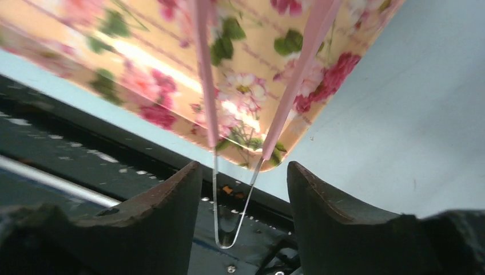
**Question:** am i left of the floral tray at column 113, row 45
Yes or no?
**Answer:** no

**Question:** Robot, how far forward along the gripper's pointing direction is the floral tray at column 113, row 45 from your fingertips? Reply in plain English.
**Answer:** About 89 mm along the axis.

